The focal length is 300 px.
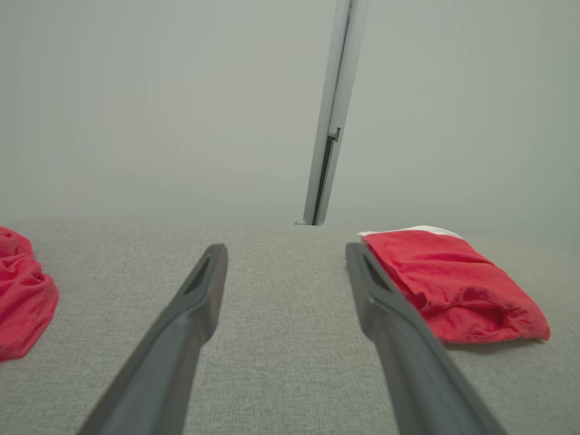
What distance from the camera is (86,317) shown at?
0.26m

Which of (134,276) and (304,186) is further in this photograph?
(304,186)

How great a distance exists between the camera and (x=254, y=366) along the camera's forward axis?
233 millimetres

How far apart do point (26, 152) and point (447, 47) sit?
3.330 ft

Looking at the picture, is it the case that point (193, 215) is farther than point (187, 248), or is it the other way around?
point (193, 215)

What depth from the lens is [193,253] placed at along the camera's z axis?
0.37 meters

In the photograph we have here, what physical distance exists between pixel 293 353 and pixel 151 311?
0.14 metres

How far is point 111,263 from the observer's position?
0.34 metres

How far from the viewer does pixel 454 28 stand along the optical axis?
2.217ft

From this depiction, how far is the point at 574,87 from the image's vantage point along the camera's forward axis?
74.6 cm

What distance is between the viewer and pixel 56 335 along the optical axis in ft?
0.77

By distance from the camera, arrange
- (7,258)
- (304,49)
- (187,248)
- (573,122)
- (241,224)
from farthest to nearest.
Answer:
1. (573,122)
2. (304,49)
3. (241,224)
4. (187,248)
5. (7,258)

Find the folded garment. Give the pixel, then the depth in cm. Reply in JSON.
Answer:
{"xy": [450, 284], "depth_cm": 28.2}

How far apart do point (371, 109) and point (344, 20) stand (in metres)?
0.20

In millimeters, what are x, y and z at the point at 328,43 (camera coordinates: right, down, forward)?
(89, -394, 677)

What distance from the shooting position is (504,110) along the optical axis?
759mm

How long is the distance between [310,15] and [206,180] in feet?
1.46

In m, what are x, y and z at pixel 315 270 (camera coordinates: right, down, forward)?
(0.032, 0.066, 0.366)
